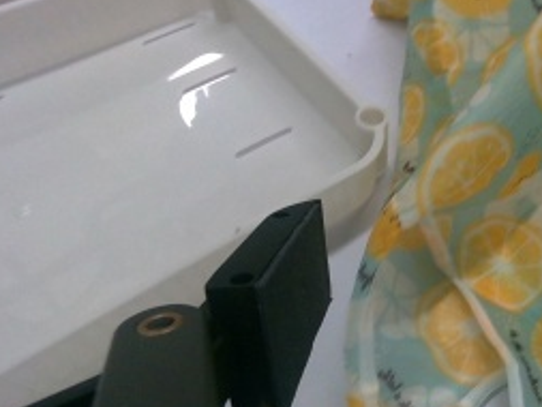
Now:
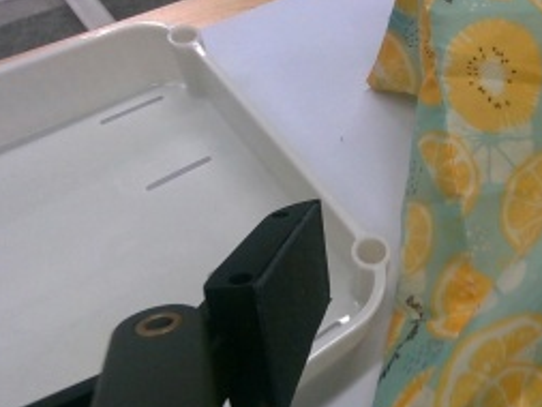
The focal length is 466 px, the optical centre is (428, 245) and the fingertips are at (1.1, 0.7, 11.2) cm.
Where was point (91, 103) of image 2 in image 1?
[134, 28]
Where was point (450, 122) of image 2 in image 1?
[437, 10]
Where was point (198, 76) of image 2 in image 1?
[227, 3]
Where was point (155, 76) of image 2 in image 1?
[188, 6]
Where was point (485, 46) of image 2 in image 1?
out of view
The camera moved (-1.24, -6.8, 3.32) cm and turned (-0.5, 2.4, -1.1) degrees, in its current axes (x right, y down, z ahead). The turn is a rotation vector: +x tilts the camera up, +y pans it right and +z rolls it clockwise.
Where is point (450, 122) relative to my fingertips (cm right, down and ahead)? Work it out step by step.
In image 1: (437, 10)
Lens distortion: small
Corrected for the turn = (437, 10) rotated by (0.5, -2.4, 1.1) degrees = (422, 5)
Disparity in y = 5 - 122 = -117 px
Pixels from centre = 5 - 245 = -240 px
Depth = (focal length × move down - pixels from centre × move ahead) / disparity = (466 × (-6.8) - (-240) × 3.32) / (-117) = (-3168.8 - (-796.8)) / (-117) = -2372 / (-117) = 20.3 cm
Right of the camera = (x - centre x) × depth / focal length = (450 - 428) × 20.3 / 466 = 1.0 cm
Down from the camera = (y - centre y) × depth / focal length = (122 - 245) × 20.3 / 466 = -5.4 cm
From the fingertips = (right, down, depth) - fingertips = (1.0, -5.4, 20.3) - (1.1, 0.7, 11.2) = (-0.1, -6.1, 9.1) cm
Would closing now pinch that exact spot? no
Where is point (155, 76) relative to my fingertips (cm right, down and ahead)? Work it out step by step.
In image 1: (188, 6)
Lens distortion: small
Corrected for the turn = (188, 6) rotated by (0.5, -2.4, 1.1) degrees = (166, -10)
Disparity in y = -10 - 76 = -86 px
Pixels from centre = -10 - 245 = -255 px
Depth = (focal length × move down - pixels from centre × move ahead) / disparity = (466 × (-6.8) - (-255) × 3.32) / (-86) = (-3168.8 - (-846.6)) / (-86) = -2322.2 / (-86) = 27.0 cm
Right of the camera ≈ -16.0 cm
Down from the camera ≈ -9.9 cm
From the fingertips = (right, down, depth) - fingertips = (-16.0, -9.9, 27.0) - (1.1, 0.7, 11.2) = (-17.1, -10.6, 15.8) cm
Would closing now pinch that exact spot? no
